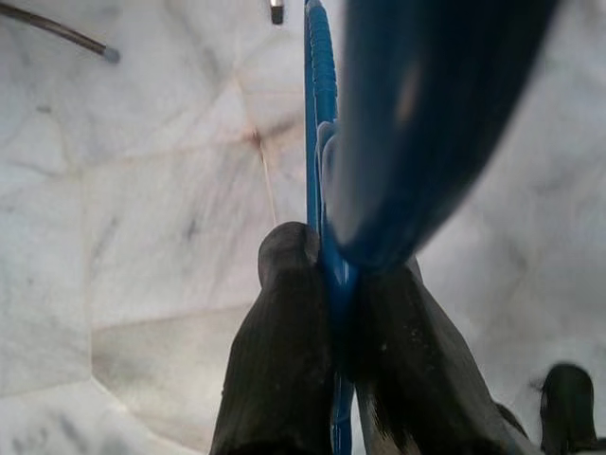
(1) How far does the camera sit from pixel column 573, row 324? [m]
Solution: Pixel column 573, row 324 sits about 0.626 m away.
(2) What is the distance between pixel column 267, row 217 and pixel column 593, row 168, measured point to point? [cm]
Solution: Somewhere around 59.3 cm.
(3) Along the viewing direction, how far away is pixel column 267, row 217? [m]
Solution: That's 0.715 m.
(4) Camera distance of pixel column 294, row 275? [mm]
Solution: The camera is 75 mm from pixel column 294, row 275.
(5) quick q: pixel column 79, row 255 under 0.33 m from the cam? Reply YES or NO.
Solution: NO.
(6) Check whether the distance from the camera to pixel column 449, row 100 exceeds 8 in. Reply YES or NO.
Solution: NO.
